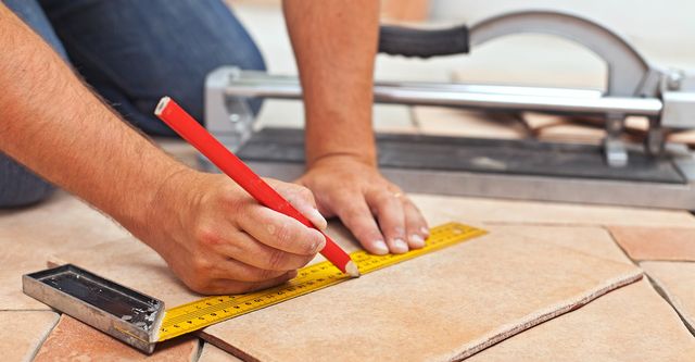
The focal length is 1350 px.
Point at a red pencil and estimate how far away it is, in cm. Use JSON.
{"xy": [243, 175], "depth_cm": 95.3}
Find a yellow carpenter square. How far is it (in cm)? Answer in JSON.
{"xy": [299, 285], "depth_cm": 105.9}
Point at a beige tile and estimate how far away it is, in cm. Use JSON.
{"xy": [569, 238], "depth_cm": 125.7}
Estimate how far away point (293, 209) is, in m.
0.988
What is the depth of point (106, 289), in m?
1.021
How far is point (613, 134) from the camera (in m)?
1.468
